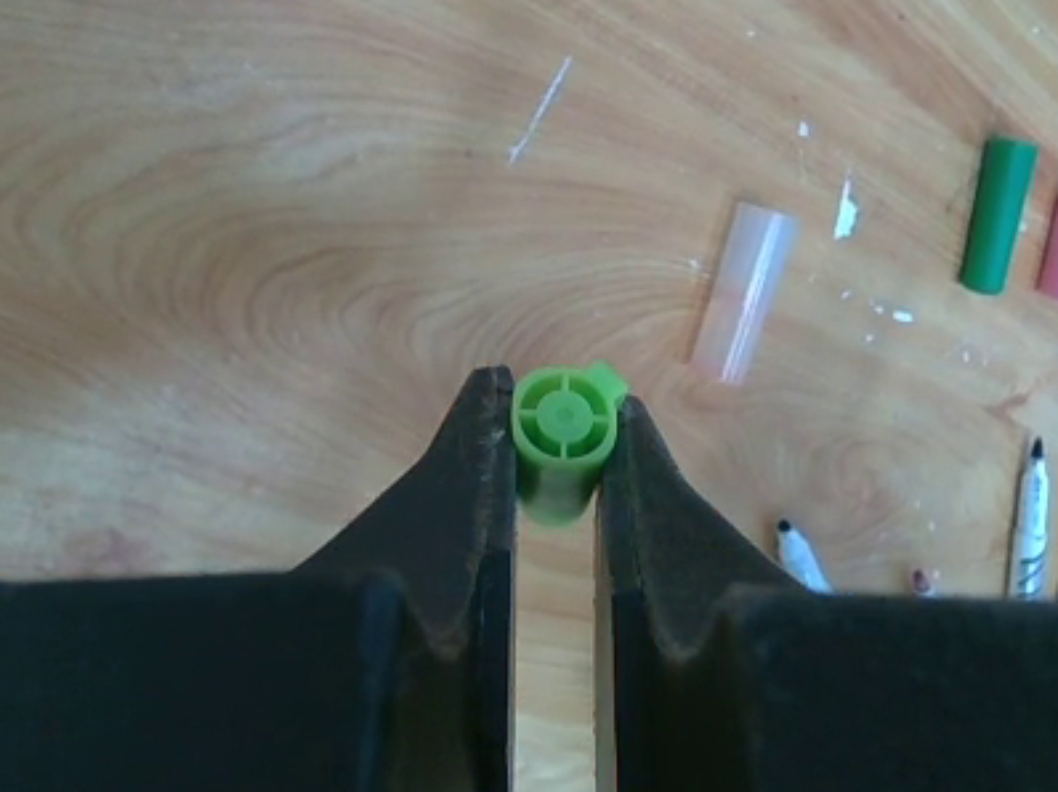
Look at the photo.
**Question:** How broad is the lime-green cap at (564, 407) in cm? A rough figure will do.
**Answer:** 1cm.

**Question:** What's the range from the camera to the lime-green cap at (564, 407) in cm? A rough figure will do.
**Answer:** 11cm.

